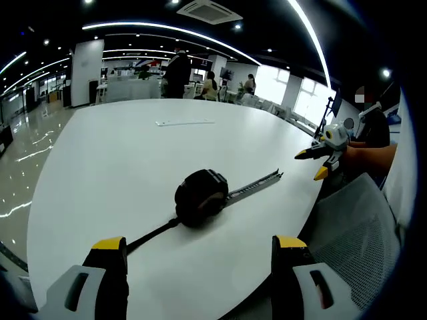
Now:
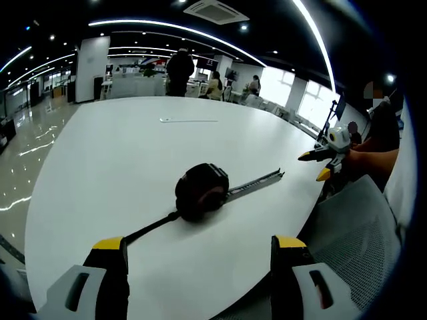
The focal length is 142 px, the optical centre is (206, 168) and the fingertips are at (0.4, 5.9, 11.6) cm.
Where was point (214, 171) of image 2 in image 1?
[213, 177]
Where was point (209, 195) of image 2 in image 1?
[209, 201]
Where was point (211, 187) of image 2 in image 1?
[211, 193]
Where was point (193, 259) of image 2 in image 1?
[195, 264]
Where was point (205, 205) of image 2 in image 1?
[205, 210]
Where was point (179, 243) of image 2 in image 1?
[180, 248]
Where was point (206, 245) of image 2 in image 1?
[207, 249]
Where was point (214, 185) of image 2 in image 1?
[214, 191]
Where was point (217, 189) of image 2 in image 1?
[217, 195]
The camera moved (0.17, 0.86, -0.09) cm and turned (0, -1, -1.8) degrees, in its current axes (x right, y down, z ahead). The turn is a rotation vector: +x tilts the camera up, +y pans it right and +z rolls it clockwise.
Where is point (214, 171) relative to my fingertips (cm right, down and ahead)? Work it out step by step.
Same point in image 1: (213, 177)
Lens distortion: small
With the camera's turn undone = (213, 177) rotated by (0, 1, 1.8) degrees = (215, 177)
Parallax in y = 177 − 171 = 6 px, too small to triangulate
Depth by eye ≈ 20.4 cm
Right of the camera = (x − centre x) × depth / focal length = (214 − 206) × 20.4 / 142 = 1.1 cm
Down from the camera = (y − centre y) × depth / focal length = (171 − 168) × 20.4 / 142 = 0.4 cm
Offset = (right, down, depth) − fingertips = (1.1, 0.4, 20.4) − (0.4, 5.9, 11.6) = (0.7, -5.5, 8.8) cm
Between the fingers? no
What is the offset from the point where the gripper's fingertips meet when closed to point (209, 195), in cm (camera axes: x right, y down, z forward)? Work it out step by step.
Same point in image 1: (209, 201)
Lens distortion: small
With the camera's turn undone = (209, 201) rotated by (0, 1, 1.8) degrees = (210, 201)
Parallax in y = 201 − 195 = 6 px, too small to triangulate
Depth by eye ≈ 20.2 cm
Right of the camera = (x − centre x) × depth / focal length = (209 − 206) × 20.2 / 142 = 0.4 cm
Down from the camera = (y − centre y) × depth / focal length = (195 − 168) × 20.2 / 142 = 3.8 cm
Offset = (right, down, depth) − fingertips = (0.4, 3.8, 20.2) − (0.4, 5.9, 11.6) = (0.0, -2.1, 8.6) cm
Between the fingers? no
